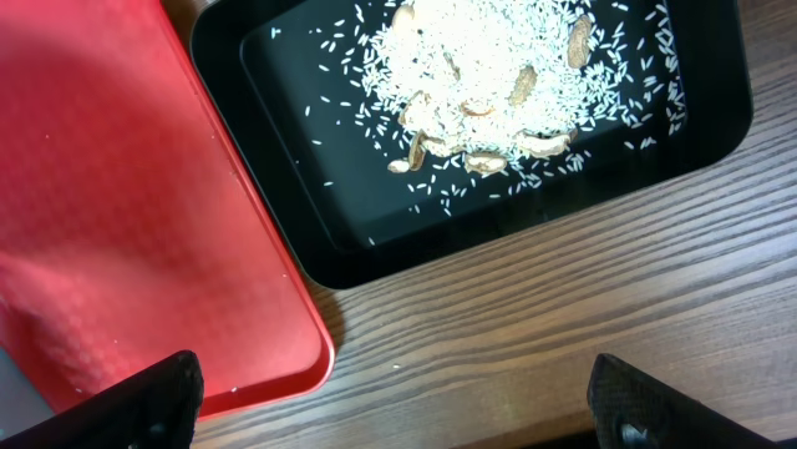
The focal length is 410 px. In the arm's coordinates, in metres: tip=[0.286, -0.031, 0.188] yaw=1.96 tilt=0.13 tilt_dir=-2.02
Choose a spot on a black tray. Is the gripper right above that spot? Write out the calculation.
Black tray: pixel (355, 237)
Spot straight below the gripper: (422, 183)
Offset right in the image ≈ -0.048 m
Offset up in the image ≈ -0.043 m
Image right, in the arm's axes = (cos(yaw), sin(yaw)) = (cos(1.96), sin(1.96)) = (-0.379, 0.925)
Image up, in the arm's axes = (-sin(yaw), cos(yaw)) = (-0.925, -0.379)
Move = offset right × image right + offset up × image up = -0.048 × (-0.379, 0.925) + (-0.043) × (-0.925, -0.379) = (0.058, -0.028) m
Target = tip + move = (0.286, -0.031) + (0.058, -0.028) = (0.344, -0.059) m
Length of the move = √(0.058² + (-0.028)²) = 0.064 m
Lined up (within 0.02 m)? 0.064 ≥ 0.02, so no
